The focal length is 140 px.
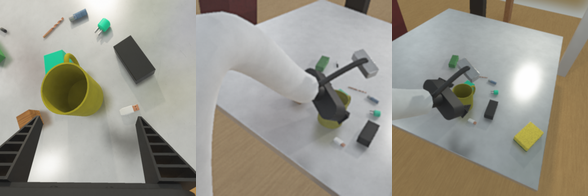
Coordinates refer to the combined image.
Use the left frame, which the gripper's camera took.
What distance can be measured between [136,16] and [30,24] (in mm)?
307

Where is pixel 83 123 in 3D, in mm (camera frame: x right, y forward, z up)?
(-33, 323, -59)

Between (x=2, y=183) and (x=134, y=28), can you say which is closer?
(x=2, y=183)

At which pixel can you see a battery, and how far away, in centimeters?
[77, 15], 36.0 centimeters

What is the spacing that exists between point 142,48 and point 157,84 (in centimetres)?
9.0

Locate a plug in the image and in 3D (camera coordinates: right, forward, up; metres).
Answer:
[128,109], at (0.065, 0.291, -0.025)

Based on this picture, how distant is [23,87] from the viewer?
0.386m

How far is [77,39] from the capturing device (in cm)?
36.3

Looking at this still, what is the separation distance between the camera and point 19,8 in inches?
17.26

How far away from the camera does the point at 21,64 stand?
40.0 cm

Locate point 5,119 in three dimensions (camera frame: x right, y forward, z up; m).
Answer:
(-0.255, 0.385, -0.059)

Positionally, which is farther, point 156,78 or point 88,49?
point 88,49

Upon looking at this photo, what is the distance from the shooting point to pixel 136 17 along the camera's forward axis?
329mm

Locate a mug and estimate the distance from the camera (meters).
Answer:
(71, 90), 0.340 meters

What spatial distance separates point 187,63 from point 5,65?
0.478 meters

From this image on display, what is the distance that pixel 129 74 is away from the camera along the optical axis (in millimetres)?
310

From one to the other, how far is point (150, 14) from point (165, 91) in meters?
0.185

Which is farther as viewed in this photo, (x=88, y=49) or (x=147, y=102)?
(x=88, y=49)

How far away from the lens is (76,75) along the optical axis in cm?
30.4

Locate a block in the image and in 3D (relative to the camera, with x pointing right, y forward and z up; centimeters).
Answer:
[133,59], at (7.4, 28.5, 7.8)

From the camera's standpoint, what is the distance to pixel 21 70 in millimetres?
397

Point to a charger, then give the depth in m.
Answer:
[102, 25], 0.328 m
